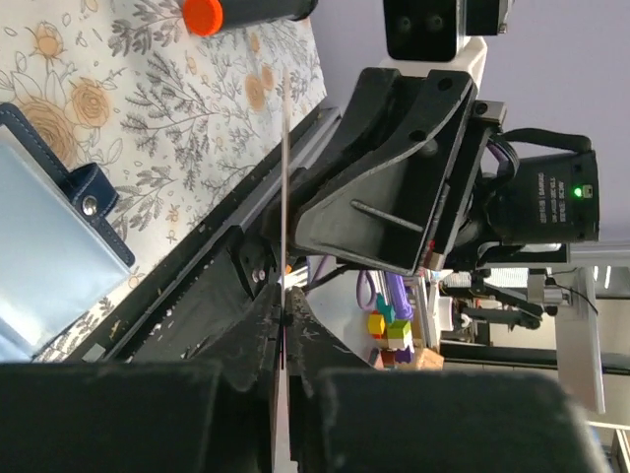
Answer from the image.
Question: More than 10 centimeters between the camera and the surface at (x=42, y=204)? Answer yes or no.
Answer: yes

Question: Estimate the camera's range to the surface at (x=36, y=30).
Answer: Estimated at 22.1 centimeters.

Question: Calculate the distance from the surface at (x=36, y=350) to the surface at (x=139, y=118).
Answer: approx 16.6 centimeters

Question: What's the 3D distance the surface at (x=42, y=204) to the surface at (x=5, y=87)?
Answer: ~8.1 centimeters

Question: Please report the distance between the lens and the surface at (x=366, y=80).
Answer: Roughly 22.5 centimeters.

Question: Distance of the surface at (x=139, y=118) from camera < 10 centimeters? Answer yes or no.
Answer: no

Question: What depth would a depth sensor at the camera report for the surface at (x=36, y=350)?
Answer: Looks like 20.0 centimeters.

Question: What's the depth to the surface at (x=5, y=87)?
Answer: 20.3 centimeters from the camera.

